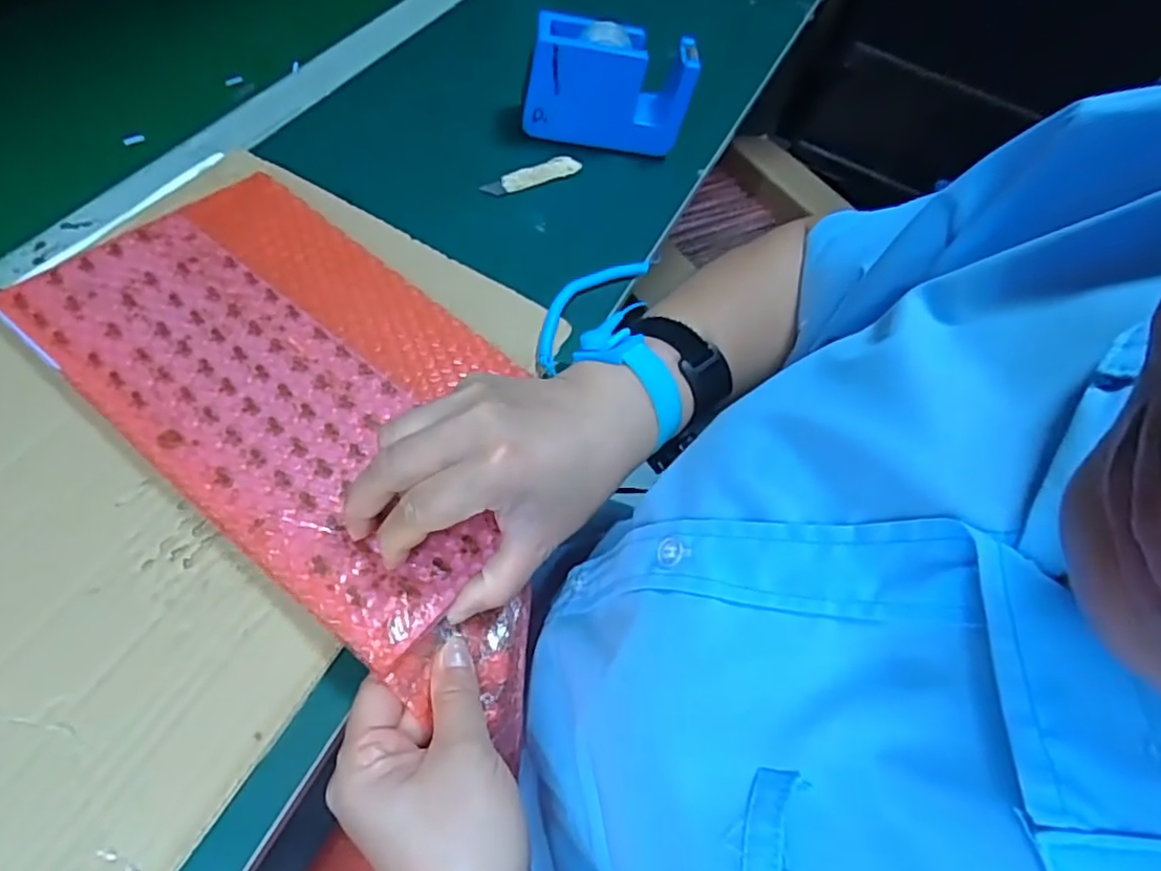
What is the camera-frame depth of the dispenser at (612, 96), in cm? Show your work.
Opposite edges: (529, 65), (693, 94)
Real size across the view ≈ 13.5 cm
Apparent size = √((693 - 529)² + (94 - 65)²) = 167 px
Focal length ≈ 680 px
Depth = focal length · real size / apparent size = 680 · 13.5 / 167 = 55.0 cm
